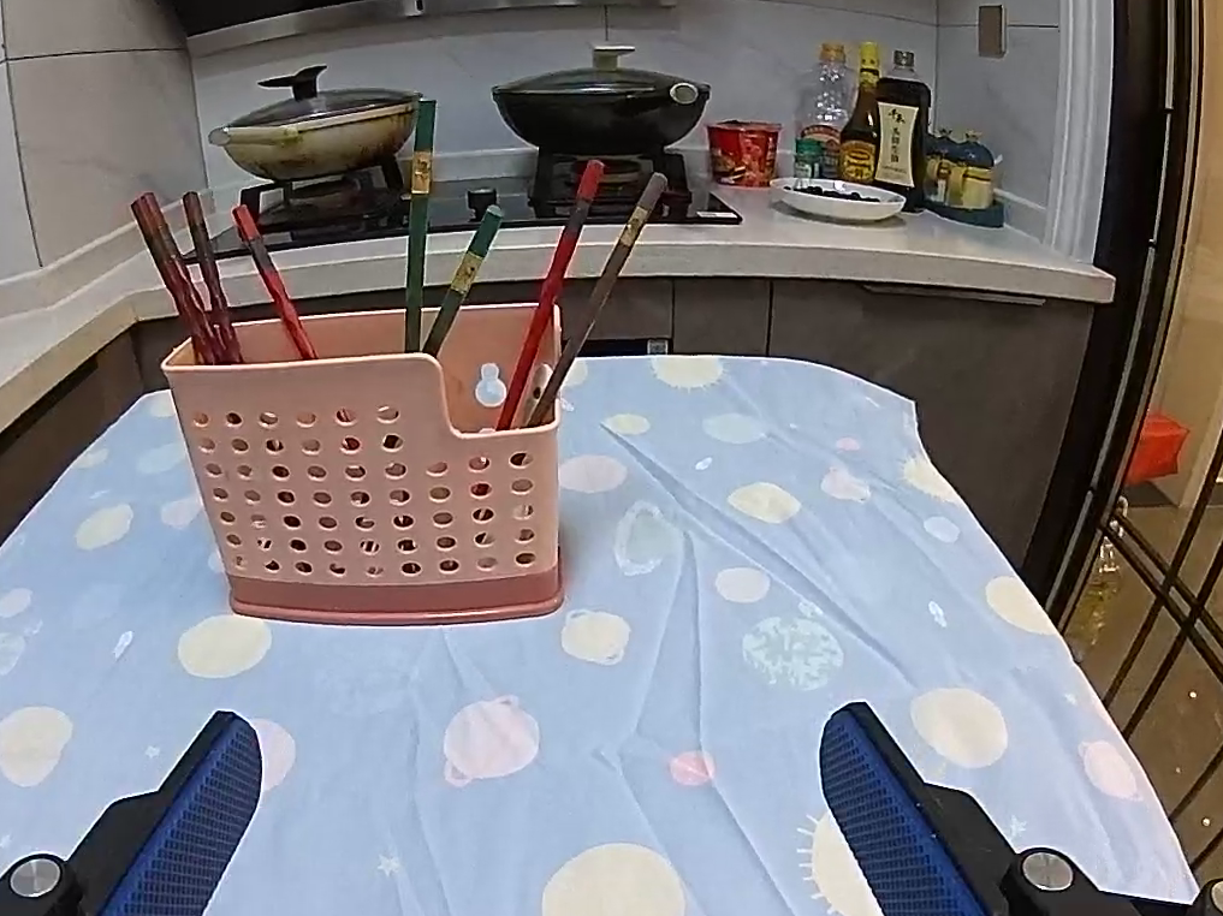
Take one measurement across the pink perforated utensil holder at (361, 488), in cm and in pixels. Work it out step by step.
Physical size ≈ 16.0 cm
Opposite edges: (354, 313), (375, 622)
Size in pixels = √((375 - 354)² + (622 - 313)²) = 310 px
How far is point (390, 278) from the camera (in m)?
0.818
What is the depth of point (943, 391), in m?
0.900
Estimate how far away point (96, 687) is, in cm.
33.6
